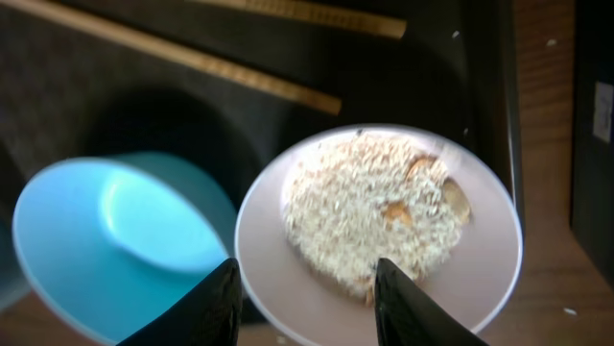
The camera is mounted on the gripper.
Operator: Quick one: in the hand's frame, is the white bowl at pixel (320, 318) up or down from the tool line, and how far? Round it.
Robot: Down: 7 cm
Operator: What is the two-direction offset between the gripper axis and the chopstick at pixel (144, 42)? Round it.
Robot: Left: 8 cm; up: 7 cm
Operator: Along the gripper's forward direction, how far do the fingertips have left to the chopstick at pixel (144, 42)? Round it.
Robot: 10 cm
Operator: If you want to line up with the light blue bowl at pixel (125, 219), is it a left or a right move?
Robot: Left
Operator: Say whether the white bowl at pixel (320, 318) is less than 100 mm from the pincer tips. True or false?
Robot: True
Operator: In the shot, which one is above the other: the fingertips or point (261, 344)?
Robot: The fingertips
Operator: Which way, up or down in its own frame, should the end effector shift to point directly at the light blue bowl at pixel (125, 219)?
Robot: Down
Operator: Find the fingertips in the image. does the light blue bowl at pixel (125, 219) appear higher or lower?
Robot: Higher
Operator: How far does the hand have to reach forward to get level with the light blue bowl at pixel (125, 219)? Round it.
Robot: 10 cm
